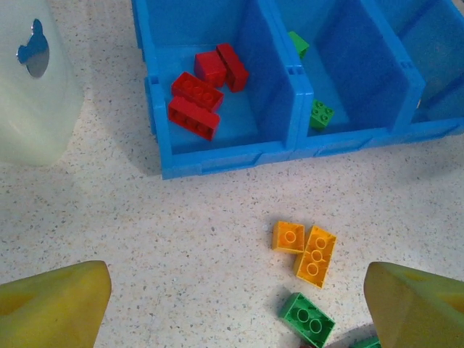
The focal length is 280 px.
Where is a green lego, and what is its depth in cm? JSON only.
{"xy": [301, 46], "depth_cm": 43.2}
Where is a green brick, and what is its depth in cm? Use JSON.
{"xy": [321, 112], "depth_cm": 40.1}
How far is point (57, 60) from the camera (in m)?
0.28
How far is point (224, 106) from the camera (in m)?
0.40
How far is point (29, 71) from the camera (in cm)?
23.8
